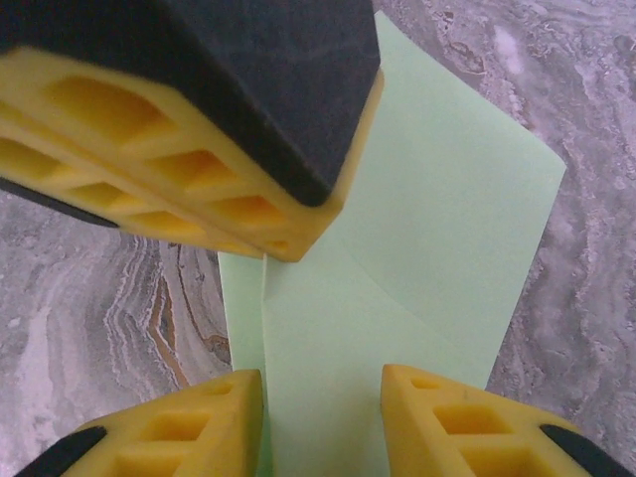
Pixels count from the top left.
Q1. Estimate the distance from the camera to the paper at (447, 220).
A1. Approximately 12.9 cm.

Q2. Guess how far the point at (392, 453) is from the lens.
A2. Approximately 8.2 cm.

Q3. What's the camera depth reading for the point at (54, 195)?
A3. Approximately 6.1 cm.

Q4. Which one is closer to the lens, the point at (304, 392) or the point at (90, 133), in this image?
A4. The point at (90, 133).

